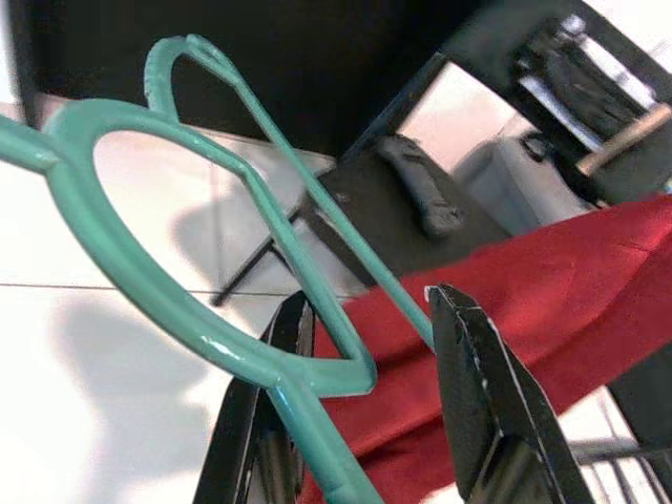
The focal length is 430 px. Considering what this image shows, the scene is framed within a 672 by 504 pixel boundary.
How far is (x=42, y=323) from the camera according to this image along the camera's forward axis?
77.1cm

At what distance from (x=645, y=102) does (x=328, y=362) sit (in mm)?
798

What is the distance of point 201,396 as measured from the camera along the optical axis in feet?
2.70

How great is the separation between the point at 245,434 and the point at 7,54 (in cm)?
112.3

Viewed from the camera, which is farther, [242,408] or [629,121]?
[629,121]

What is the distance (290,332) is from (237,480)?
0.03m

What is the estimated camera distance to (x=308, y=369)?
0.08m

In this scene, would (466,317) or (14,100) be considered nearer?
(466,317)

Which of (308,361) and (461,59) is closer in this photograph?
(308,361)

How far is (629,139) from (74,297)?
1.02 metres

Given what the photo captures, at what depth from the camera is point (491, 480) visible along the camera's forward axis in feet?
0.23

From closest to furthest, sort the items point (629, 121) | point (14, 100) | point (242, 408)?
1. point (242, 408)
2. point (629, 121)
3. point (14, 100)

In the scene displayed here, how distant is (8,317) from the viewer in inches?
29.70

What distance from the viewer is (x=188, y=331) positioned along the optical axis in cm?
6.4

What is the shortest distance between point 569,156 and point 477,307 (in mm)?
792

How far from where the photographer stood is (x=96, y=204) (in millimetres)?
61

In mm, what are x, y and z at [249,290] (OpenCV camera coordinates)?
(-215, 94, 1008)

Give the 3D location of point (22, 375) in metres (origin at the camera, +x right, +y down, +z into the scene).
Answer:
(-0.538, 0.212, 0.719)

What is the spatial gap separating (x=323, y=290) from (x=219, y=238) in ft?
3.29

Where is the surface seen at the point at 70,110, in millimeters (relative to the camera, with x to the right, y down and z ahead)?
(-45, -23, 71)

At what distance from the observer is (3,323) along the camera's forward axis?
0.75 meters

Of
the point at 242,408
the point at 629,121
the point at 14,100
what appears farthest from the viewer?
the point at 14,100

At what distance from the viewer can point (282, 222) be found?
0.12 metres
